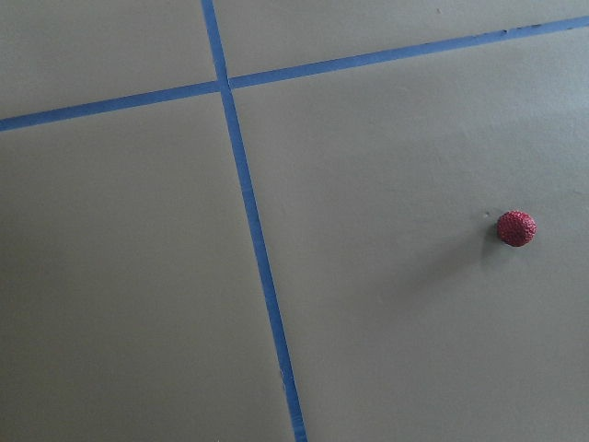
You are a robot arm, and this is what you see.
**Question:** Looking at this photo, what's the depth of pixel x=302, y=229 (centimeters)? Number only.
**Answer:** 36.8

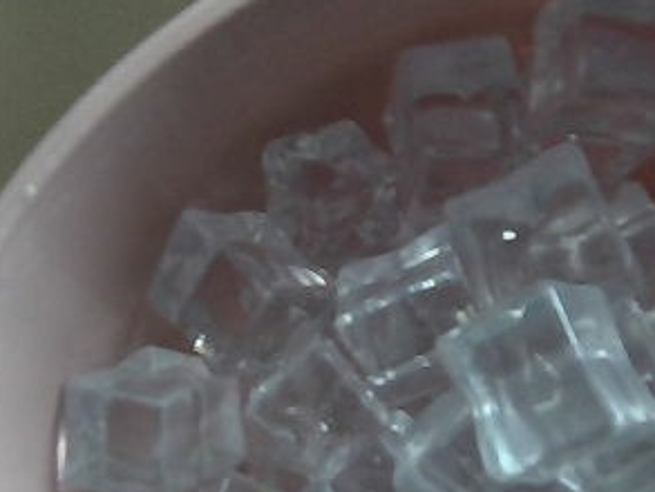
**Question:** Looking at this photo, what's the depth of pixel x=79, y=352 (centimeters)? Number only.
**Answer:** 17.3

